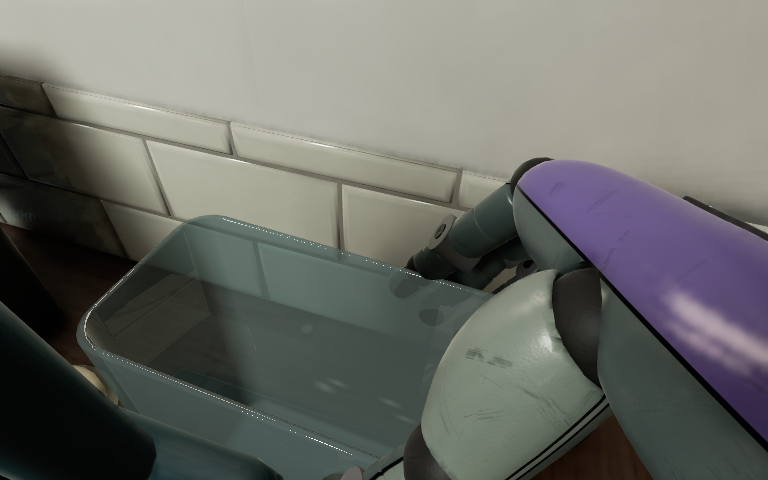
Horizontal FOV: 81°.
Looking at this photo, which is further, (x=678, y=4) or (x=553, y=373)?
(x=678, y=4)

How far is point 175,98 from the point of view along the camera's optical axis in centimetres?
29.6

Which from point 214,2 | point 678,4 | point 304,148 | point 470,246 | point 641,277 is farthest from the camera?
point 304,148

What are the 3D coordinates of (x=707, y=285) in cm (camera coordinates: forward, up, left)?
(6.1, -0.6, -4.4)

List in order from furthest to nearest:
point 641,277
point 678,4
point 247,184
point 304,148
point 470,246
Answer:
point 247,184 → point 304,148 → point 678,4 → point 470,246 → point 641,277

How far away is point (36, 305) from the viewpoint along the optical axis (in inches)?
14.14

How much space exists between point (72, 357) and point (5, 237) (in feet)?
0.352

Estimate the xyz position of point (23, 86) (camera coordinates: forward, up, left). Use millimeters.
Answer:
(326, 111, 260)

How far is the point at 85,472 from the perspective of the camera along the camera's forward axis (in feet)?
0.224

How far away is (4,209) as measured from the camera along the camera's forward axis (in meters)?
0.454

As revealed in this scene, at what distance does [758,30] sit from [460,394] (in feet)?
0.648

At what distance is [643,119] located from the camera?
8.42 inches

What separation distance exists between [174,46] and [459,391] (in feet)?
0.891

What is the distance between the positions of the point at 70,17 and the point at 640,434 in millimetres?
356

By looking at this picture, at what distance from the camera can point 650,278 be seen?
0.067 meters

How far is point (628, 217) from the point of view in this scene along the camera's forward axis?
0.080 meters

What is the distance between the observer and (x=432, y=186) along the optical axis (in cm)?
27.1

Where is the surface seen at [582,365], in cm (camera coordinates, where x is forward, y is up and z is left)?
(7.6, -2.1, -3.3)

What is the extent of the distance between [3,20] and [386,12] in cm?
26.7

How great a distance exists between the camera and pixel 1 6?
291mm

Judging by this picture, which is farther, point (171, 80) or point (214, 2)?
point (171, 80)

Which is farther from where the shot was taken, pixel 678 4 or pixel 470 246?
pixel 678 4

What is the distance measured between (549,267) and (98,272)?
45.8 cm
